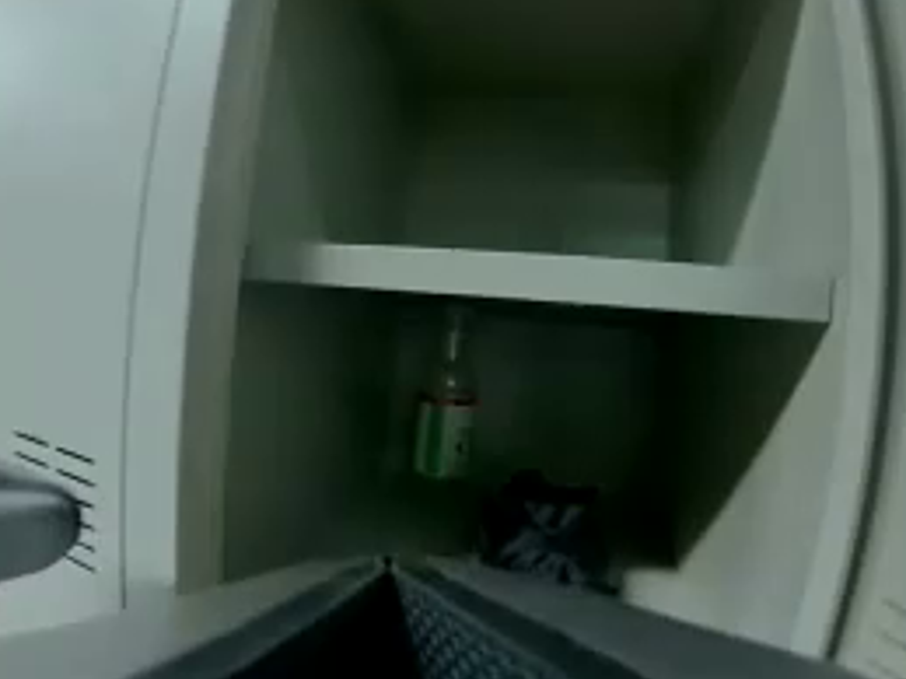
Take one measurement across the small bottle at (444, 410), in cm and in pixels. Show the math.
Actual span: about 13.7 cm
Edges: (444, 341), (444, 477)
Apparent span = 477 - 341 = 136 px
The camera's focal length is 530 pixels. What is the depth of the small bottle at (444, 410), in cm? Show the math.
Distance from the camera = focal length * actual span / apparent span = 530 * 13.7 / 136 = 53.4 cm
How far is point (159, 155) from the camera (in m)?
0.210
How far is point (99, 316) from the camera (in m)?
0.216
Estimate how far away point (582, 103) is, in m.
0.541
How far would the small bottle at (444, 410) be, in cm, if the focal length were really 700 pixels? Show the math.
Distance from the camera = focal length * actual span / apparent span = 700 * 13.7 / 136 = 70.5 cm
